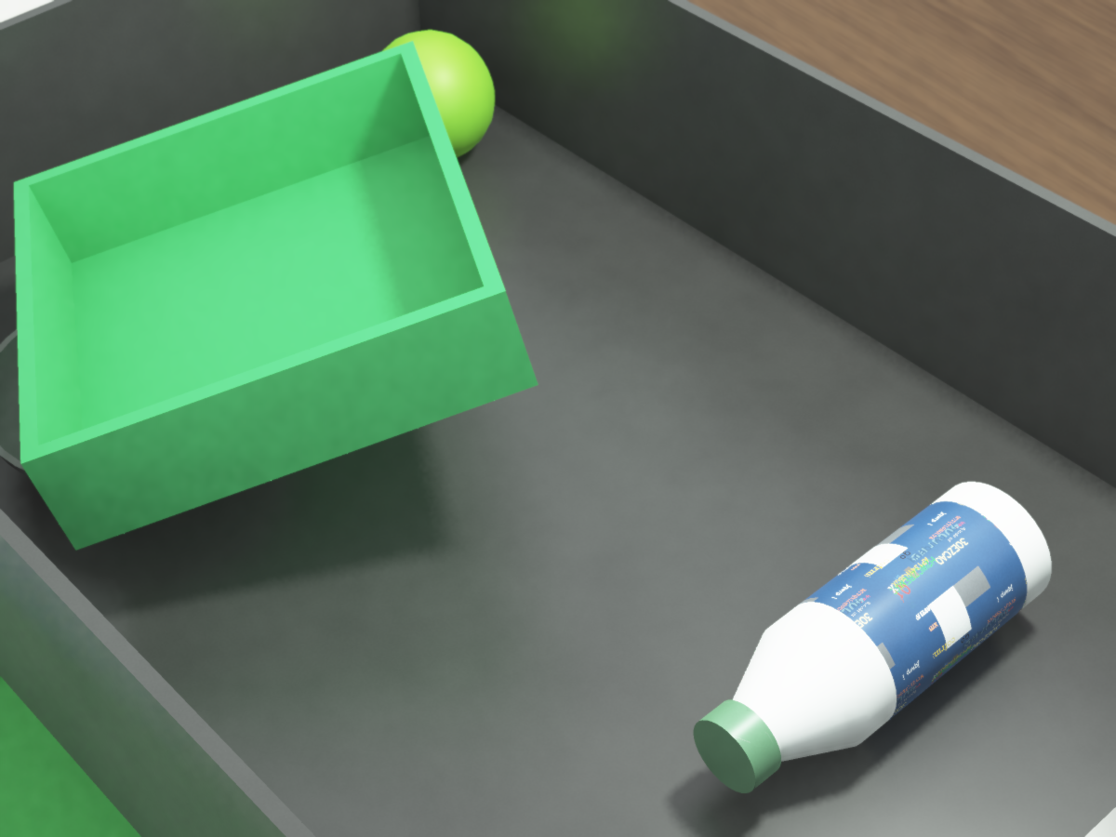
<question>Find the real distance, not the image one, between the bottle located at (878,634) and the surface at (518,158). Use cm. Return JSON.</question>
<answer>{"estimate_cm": 39.2}</answer>
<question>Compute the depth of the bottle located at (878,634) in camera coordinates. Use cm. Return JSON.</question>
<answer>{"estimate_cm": 64.9}</answer>
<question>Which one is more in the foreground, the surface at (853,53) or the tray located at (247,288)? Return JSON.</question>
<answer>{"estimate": "tray located at (247,288)"}</answer>
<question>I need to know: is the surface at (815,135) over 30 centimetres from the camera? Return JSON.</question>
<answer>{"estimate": true}</answer>
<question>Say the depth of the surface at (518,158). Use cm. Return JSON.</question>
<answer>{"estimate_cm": 95.2}</answer>
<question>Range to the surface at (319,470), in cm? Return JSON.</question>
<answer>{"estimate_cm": 78.5}</answer>
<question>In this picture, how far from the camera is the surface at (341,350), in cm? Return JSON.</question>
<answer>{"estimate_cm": 66.7}</answer>
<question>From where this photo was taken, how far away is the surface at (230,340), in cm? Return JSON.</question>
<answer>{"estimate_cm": 76.2}</answer>
